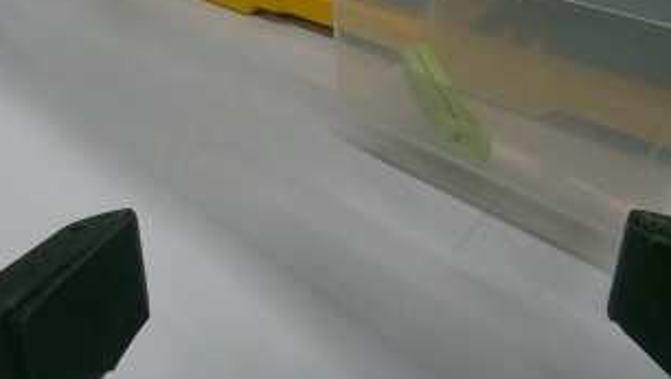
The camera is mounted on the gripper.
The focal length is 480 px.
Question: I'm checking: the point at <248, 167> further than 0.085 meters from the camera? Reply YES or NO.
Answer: YES.

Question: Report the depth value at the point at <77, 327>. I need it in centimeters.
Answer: Around 6.8 centimeters.

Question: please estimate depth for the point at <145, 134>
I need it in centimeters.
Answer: Close to 22.0 centimeters.

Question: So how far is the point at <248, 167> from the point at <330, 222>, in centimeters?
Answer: It's about 4.7 centimeters.

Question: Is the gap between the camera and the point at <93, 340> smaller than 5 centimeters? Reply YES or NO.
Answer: NO.

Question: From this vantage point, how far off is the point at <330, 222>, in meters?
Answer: Roughly 0.178 meters from the viewpoint.

